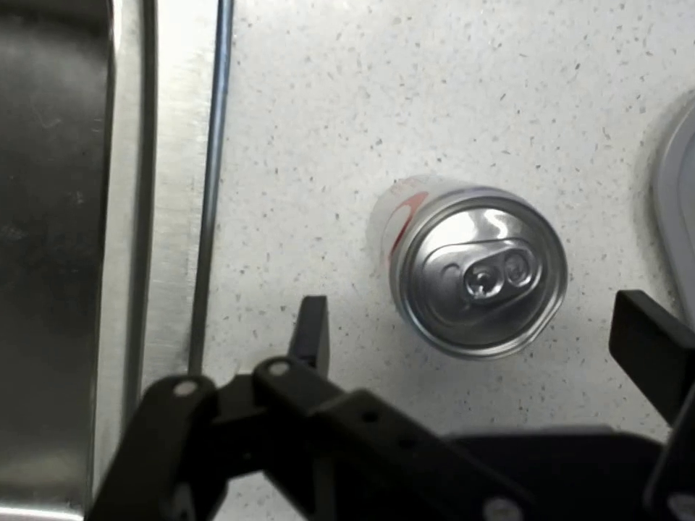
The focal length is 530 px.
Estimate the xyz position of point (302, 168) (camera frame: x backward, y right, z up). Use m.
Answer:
(-0.257, -0.022, 0.045)

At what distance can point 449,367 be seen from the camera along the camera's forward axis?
0.282 meters

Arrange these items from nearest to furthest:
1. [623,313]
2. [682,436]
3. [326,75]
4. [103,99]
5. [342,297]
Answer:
[682,436] < [623,313] < [326,75] < [342,297] < [103,99]

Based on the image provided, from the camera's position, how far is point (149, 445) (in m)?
0.092

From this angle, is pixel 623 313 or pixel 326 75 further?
pixel 326 75

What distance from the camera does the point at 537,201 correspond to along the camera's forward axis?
26.7 centimetres

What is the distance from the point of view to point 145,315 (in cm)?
26.3

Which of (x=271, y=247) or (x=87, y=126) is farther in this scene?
(x=87, y=126)

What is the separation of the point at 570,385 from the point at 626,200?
10.5cm

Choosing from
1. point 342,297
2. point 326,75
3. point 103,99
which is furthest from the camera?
point 103,99

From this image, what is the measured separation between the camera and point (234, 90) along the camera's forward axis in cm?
24.8

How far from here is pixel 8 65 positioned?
360mm

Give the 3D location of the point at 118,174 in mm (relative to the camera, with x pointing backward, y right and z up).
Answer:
(-254, -108, 41)

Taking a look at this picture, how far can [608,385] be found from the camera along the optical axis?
0.290m

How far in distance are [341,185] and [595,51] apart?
14.1cm

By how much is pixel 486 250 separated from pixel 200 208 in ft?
0.484

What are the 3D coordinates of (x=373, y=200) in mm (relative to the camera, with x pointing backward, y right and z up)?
(-262, 13, 30)

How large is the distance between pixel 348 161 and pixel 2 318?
30.2cm

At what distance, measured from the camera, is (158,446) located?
92mm

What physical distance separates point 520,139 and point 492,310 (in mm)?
126

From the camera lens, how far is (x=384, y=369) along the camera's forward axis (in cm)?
28.0

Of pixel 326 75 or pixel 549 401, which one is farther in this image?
pixel 549 401

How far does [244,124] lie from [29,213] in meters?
0.219
